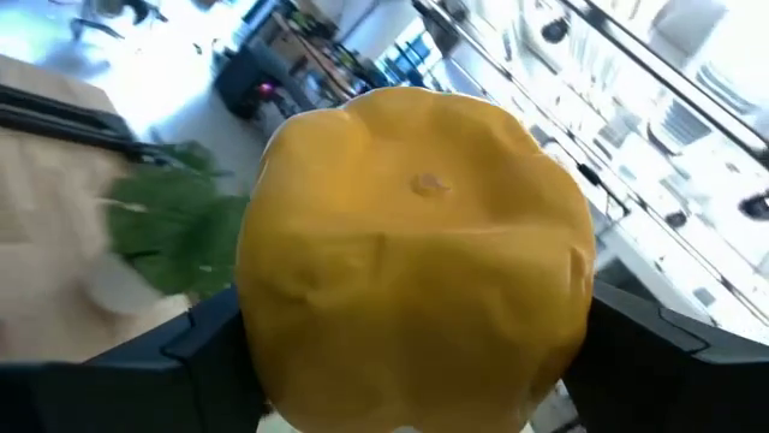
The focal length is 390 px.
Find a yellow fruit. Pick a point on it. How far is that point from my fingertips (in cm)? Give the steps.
Where the fingertips would meet: at (421, 280), depth ≈ 10.9 cm
Yellow fruit: at (417, 248), depth ≈ 6.8 cm
Forward = object depth - fingertip depth = 6.8 - 10.9 = -4.1 cm
Right of the fingertips ≈ -0.5 cm
Down from the fingertips ≈ -1.2 cm
Total distance = √(forward² + right² + down²) = √((-4.1)² + (-0.5)² + (-1.2)²) = 4.3 cm
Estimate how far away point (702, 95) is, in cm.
251.6
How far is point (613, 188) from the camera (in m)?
3.923
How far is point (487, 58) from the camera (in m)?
4.306
